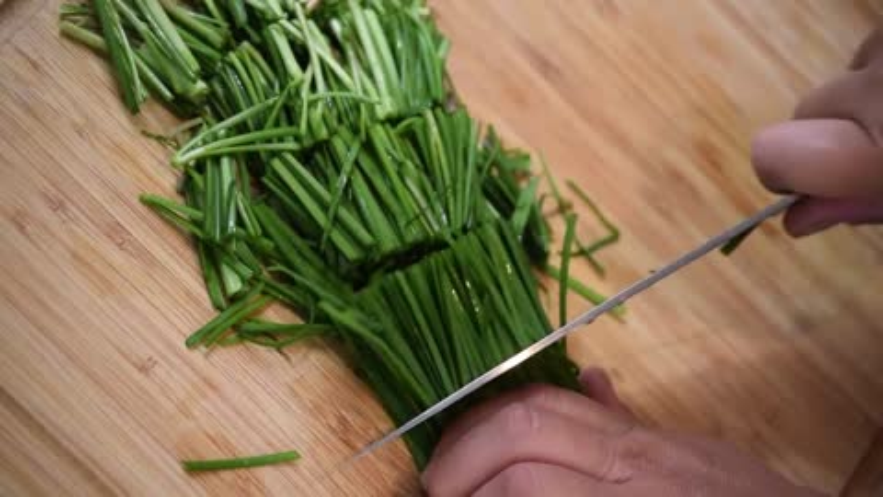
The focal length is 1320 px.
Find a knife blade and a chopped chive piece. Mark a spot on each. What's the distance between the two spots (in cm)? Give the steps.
Knife blade: pixel (584, 321), depth ≈ 50.5 cm
Chopped chive piece: pixel (240, 462), depth ≈ 50.5 cm
Difference across the image ≈ 14.2 cm
Depth difference = 50.5 − 50.5 = 0.0 cm
Distance = √(difference across the image² + depth difference²) = √(14.2² + 0.0²) = 14.2 cm
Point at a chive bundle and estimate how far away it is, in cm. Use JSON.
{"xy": [449, 328], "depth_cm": 51.6}
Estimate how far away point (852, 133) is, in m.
0.467
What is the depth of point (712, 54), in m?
0.598
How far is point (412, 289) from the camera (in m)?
0.516
